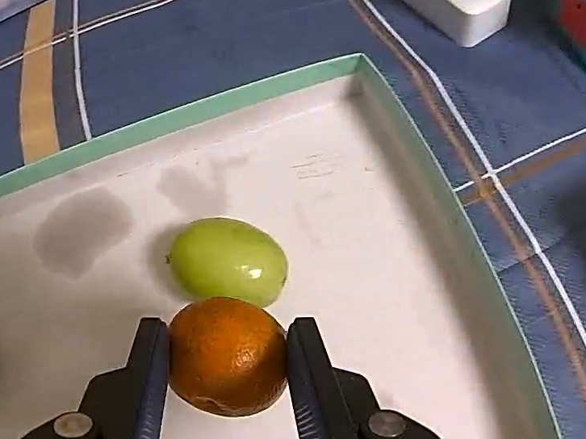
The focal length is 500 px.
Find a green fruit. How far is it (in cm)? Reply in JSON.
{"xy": [217, 257], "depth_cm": 19.4}
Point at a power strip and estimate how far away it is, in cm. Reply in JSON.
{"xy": [473, 16], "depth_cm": 24.7}
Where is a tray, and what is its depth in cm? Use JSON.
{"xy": [52, 257], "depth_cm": 25.3}
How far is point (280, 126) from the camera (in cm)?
26.1
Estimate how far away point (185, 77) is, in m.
0.290
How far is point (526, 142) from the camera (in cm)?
22.2
